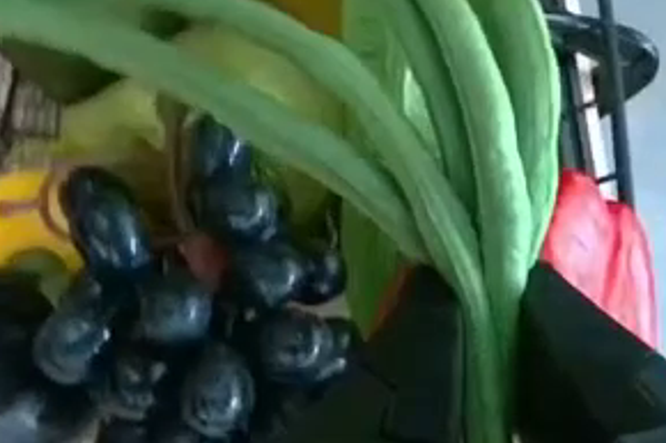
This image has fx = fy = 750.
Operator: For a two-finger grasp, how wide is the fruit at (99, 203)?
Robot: Approximately 1.6 cm
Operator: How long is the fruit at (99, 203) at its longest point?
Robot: Approximately 2.8 cm
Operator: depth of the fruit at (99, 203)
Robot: Approximately 17.8 cm
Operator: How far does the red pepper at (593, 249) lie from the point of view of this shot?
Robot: Approximately 19.1 cm
